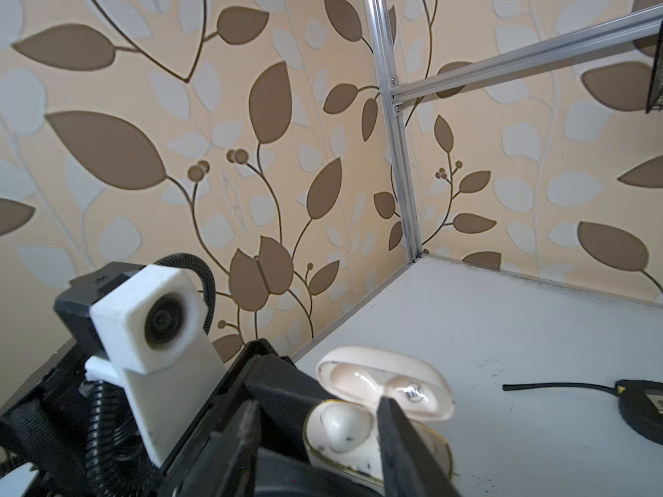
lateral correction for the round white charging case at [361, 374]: right
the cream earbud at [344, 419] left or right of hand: right
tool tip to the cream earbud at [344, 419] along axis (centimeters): 1
